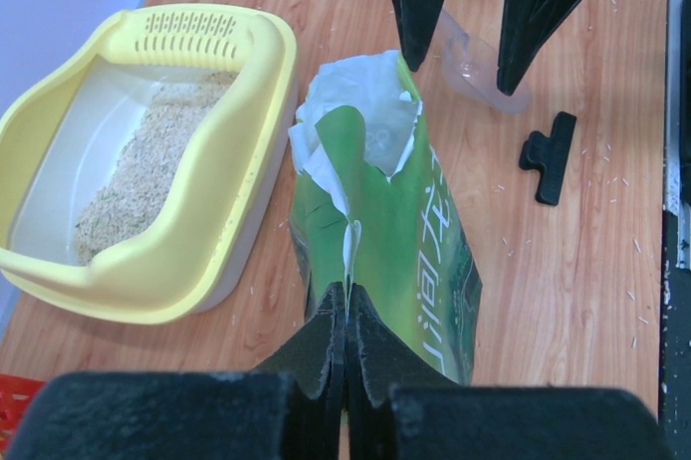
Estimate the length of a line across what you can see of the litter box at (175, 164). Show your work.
Physical span ≈ 27.2 cm
Endpoints: (16, 101), (268, 201)
Span in the image = sqrt((268 - 16)^2 + (201 - 101)^2) = 271 px
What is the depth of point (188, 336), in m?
0.47
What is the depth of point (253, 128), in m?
0.41
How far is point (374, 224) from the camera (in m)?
0.19
